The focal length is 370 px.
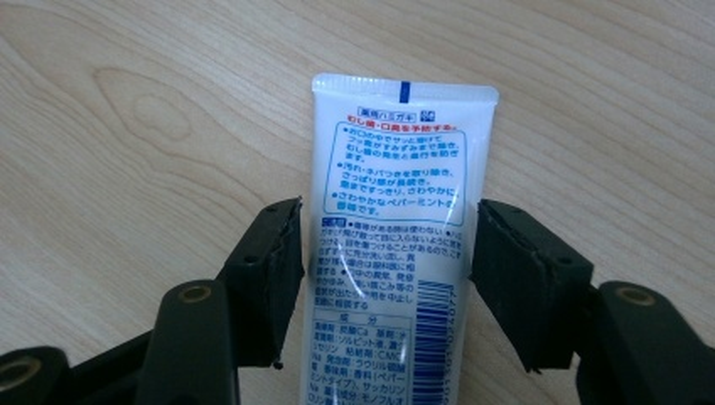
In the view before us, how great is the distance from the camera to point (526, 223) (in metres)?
0.082

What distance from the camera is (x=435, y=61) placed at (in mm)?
130

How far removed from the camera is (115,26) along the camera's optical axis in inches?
5.42

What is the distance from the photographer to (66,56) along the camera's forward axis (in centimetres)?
13.7

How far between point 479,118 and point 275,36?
7.9cm

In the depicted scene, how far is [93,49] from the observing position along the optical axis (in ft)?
0.449

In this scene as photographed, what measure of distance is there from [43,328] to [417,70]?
0.160m

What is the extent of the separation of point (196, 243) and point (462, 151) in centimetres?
9.5

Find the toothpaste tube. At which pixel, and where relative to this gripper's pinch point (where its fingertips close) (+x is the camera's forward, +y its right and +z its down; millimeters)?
(397, 245), offset (-11, 2, 3)

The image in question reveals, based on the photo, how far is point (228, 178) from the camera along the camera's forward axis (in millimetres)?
130

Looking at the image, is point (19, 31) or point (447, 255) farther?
point (19, 31)

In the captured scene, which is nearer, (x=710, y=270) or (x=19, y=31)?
(x=710, y=270)

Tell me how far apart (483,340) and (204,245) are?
99 mm

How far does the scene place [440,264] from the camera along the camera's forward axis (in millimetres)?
100

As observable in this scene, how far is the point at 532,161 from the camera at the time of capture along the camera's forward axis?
125 millimetres

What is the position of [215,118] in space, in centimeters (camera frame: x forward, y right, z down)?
(13.2, -5.1, -3.1)

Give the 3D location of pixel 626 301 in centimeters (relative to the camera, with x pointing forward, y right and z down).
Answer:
(6.3, 4.7, 1.7)
